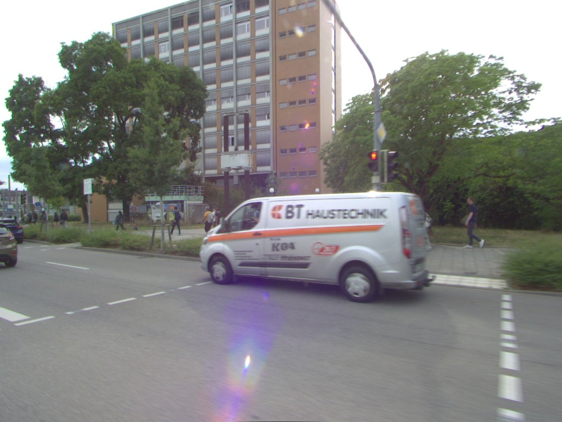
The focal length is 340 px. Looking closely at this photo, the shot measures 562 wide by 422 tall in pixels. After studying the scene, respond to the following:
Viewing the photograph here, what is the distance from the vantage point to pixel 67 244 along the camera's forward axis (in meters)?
18.4

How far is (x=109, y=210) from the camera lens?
54.6 meters

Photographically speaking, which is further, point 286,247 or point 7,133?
point 7,133

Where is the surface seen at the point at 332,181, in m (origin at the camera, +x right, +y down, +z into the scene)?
(2.68, -1.49, 18.15)

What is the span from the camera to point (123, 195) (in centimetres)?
3472

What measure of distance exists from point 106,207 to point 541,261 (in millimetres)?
57870

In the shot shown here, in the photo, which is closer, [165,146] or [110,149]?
[165,146]

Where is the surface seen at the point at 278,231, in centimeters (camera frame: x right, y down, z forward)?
(-6, 42, 712)

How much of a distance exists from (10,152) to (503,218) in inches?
1784

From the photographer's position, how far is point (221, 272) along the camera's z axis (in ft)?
25.7

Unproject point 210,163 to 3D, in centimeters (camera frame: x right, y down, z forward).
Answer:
(-1249, -812, 6170)

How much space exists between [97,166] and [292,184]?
28992 mm

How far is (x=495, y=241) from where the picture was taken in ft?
46.4

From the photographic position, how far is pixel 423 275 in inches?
227

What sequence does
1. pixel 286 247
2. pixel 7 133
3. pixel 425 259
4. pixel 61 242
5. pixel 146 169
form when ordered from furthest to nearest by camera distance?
pixel 7 133
pixel 61 242
pixel 146 169
pixel 286 247
pixel 425 259

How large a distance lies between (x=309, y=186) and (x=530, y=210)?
35949mm

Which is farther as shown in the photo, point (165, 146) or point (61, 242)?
point (61, 242)

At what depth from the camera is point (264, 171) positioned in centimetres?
5776

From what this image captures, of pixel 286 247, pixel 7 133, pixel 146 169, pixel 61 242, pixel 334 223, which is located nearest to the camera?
pixel 334 223

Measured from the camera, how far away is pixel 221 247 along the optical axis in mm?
7887

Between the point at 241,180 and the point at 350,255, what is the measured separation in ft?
180

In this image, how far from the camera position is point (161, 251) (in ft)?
45.7

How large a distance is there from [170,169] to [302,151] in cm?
4425
